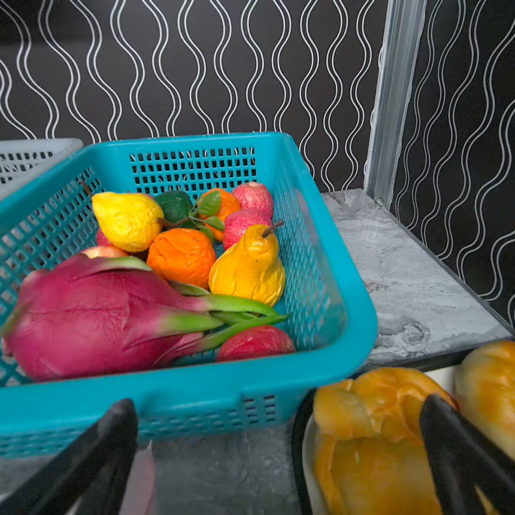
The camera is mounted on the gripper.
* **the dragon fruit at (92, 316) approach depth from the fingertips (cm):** 7.8
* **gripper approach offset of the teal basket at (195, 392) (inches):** 0.5
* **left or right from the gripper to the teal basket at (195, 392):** left
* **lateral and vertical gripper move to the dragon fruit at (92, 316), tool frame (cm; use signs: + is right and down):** -11.1, 2.5
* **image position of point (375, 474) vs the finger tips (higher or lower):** lower
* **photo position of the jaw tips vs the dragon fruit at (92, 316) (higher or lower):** lower
